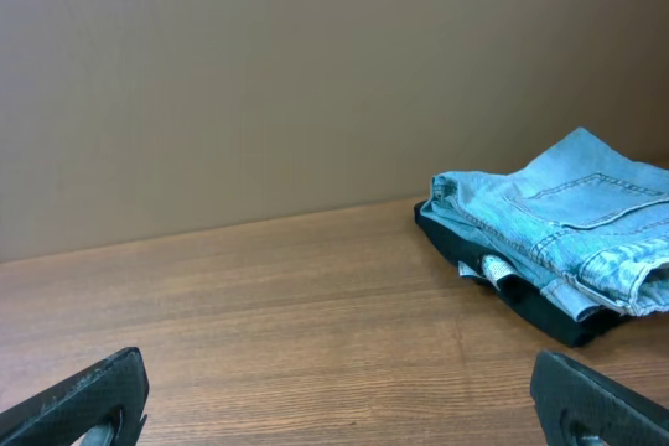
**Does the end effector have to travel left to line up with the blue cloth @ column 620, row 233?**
Nope.

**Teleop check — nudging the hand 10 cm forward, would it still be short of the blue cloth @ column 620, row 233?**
Yep.

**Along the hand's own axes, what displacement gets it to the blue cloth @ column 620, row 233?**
Right: 21.4 cm, down: 6.8 cm, forward: 21.3 cm.

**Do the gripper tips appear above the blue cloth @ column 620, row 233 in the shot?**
Nope.

